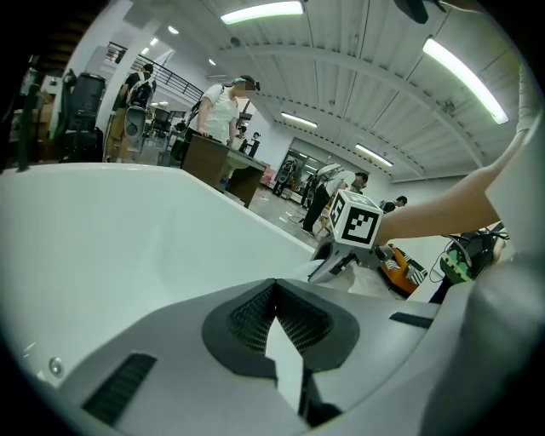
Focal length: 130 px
The spot at pixel <347, 156> has a depth from the camera of 4259 mm.
In this image, the depth of the spot at pixel <177, 188> is roughly 432 mm.
Of the spot at pixel <256, 180> and the spot at pixel <336, 206>, the one with the larger depth is the spot at pixel <256, 180>.
Comparing how far the spot at pixel <344, 261> and the spot at pixel <220, 116> are from the camera, the nearer is the spot at pixel <344, 261>.
Going straight from the spot at pixel <177, 188> to the spot at pixel <336, 206> covers 550 mm.
Seen from the camera, the spot at pixel <290, 254> lies at a depth of 358 mm.
